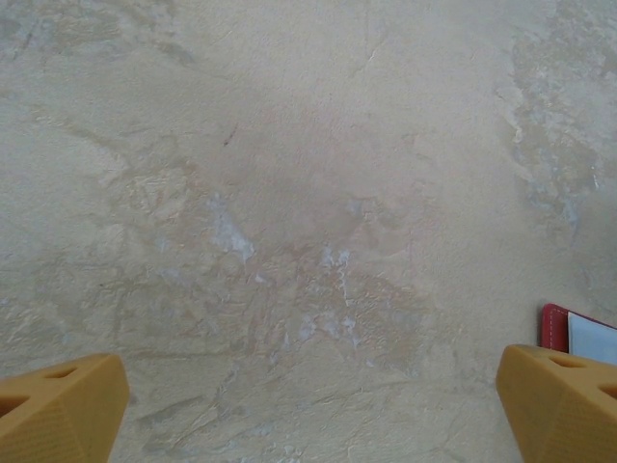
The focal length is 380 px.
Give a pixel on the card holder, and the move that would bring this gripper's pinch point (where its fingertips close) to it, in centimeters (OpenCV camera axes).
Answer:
[552,324], offset (13.8, 1.9, 11.5)

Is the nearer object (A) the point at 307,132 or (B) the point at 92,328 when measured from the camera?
(B) the point at 92,328

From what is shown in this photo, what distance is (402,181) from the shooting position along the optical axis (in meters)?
0.213

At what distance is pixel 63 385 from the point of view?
77 mm

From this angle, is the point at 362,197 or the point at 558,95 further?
the point at 558,95

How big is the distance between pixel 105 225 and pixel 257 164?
0.245 ft

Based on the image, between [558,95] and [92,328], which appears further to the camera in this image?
[558,95]

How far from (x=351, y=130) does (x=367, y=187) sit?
0.116 feet

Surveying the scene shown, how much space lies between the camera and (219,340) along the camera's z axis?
158mm

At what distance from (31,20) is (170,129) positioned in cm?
8.2

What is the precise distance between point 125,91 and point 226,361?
0.135 metres

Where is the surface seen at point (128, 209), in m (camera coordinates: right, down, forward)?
(-0.077, -0.008, 0.163)

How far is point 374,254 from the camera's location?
0.193 m

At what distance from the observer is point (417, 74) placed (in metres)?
0.245

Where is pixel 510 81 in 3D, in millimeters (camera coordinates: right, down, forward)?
(151, -108, 273)

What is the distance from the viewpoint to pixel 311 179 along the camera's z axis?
0.196 m

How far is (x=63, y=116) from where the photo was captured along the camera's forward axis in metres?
0.167

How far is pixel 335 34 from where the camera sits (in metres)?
0.233
